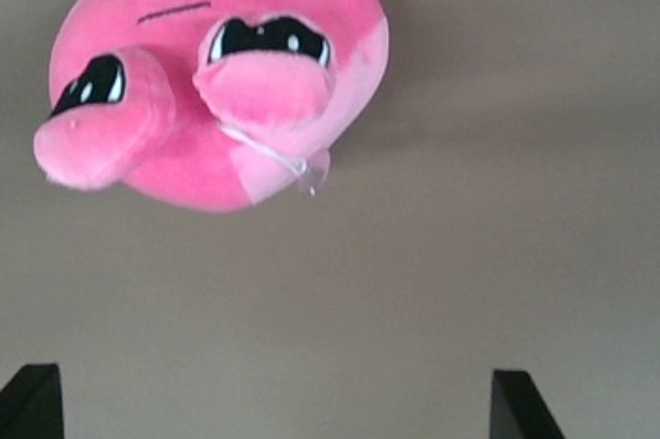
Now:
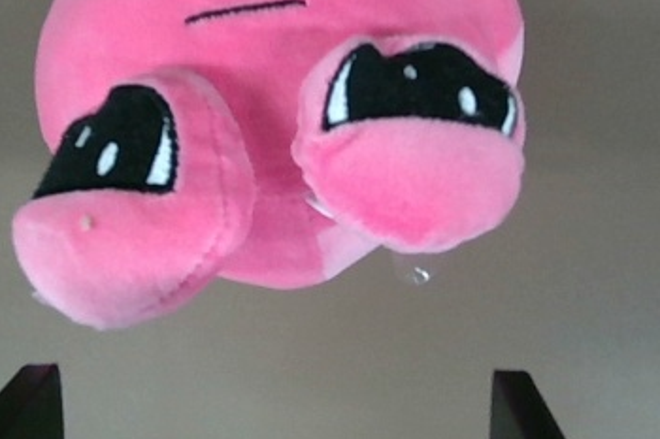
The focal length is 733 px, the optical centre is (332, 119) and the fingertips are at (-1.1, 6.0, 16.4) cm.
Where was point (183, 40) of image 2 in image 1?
[136, 32]
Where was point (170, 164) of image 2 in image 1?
[120, 89]
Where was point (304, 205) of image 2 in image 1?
[217, 131]
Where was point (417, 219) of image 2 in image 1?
[261, 108]
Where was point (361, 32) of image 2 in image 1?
[238, 15]
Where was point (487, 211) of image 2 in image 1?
[303, 102]
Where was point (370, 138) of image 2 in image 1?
[231, 64]
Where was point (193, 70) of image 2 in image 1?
[140, 47]
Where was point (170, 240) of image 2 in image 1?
[120, 127]
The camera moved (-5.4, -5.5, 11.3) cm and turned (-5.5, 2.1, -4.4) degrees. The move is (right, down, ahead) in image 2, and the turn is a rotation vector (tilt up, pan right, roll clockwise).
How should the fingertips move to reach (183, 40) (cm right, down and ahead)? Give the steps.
In image 1: (136, 32)
Lens distortion: small
With the camera's turn undone = (136, 32) rotated by (5.5, -2.1, 4.4) degrees = (113, -58)
Shift in y = -58 − 40 = -98 px
Pixels from centre = -58 − 119 = -177 px
Depth = (focal length × move down − pixels from centre × move ahead) ÷ shift = (733 × (-5.5) − (-177) × 11.3) ÷ (-98) = (-4031.5 − (-2000.1)) ÷ (-98) = -2031.4 ÷ (-98) = 20.7 cm
Right of the camera = (x − centre x) × depth ÷ focal length = (183 − 332) × 20.7 ÷ 733 = -4.2 cm
Down from the camera = (y − centre y) × depth ÷ focal length = (40 − 119) × 20.7 ÷ 733 = -2.2 cm
Offset = (right, down, depth) − fingertips = (-4.2, -2.2, 20.7) − (-1.1, 6.0, 16.4) = (-3.1, -8.2, 4.3) cm
Between the fingers? no
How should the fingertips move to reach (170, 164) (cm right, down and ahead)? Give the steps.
In image 1: (120, 89)
Lens distortion: small
With the camera's turn undone = (120, 89) rotated by (5.5, -2.1, 4.4) degrees = (94, 0)
Shift in y = 0 − 164 = -164 px
Pixels from centre = 0 − 119 = -119 px
Depth = (focal length × move down − pixels from centre × move ahead) ÷ shift = (733 × (-5.5) − (-119) × 11.3) ÷ (-164) = (-4031.5 − (-1344.7)) ÷ (-164) = -2686.8 ÷ (-164) = 16.4 cm
Right of the camera = (x − centre x) × depth ÷ focal length = (170 − 332) × 16.4 ÷ 733 = -3.6 cm
Down from the camera = (y − centre y) × depth ÷ focal length = (164 − 119) × 16.4 ÷ 733 = 1.0 cm
Offset = (right, down, depth) − fingertips = (-3.6, 1.0, 16.4) − (-1.1, 6.0, 16.4) = (-2.5, -5.0, 0.0) cm
Between the fingers? no
